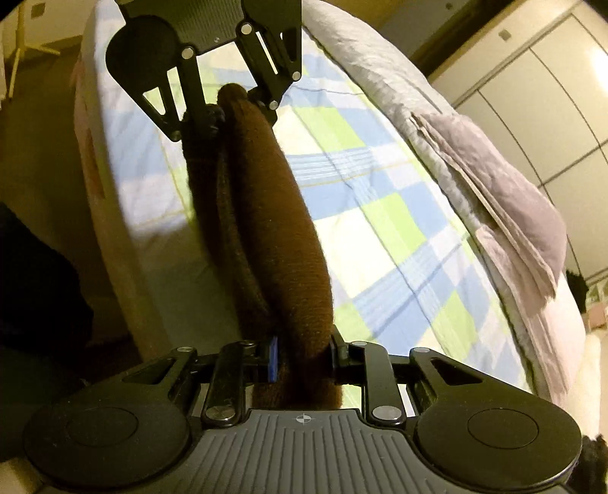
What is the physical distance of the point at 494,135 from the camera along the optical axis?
5.149 ft

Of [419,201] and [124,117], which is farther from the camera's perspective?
[419,201]

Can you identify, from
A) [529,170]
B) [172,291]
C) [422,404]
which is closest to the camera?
[422,404]

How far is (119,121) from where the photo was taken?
0.335 meters

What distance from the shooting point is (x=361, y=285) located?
1.552 feet

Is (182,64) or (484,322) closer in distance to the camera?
(182,64)

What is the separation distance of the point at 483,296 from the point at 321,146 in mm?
616

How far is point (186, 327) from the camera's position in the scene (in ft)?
0.966

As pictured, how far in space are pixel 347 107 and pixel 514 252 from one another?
26.06 inches

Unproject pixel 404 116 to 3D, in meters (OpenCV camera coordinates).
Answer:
(0.312, -0.465, 0.765)

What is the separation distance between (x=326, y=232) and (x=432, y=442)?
17.46 inches

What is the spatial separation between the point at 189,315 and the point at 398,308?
0.364 meters

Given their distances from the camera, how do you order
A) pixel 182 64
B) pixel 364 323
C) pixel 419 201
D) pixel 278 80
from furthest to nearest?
pixel 419 201 > pixel 364 323 > pixel 278 80 > pixel 182 64

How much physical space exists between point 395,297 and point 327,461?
0.492 metres

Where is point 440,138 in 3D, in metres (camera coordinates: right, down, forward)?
(0.415, -0.387, 0.736)

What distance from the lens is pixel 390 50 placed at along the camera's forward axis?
0.999 metres

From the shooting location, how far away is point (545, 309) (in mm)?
633

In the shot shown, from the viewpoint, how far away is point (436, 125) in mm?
745

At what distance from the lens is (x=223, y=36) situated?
113mm

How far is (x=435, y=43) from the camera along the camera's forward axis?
5.235 feet

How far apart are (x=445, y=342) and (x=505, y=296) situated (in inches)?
15.38

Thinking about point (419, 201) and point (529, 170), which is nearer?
point (419, 201)

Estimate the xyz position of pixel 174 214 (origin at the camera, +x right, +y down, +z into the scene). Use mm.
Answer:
(-174, -64, 341)
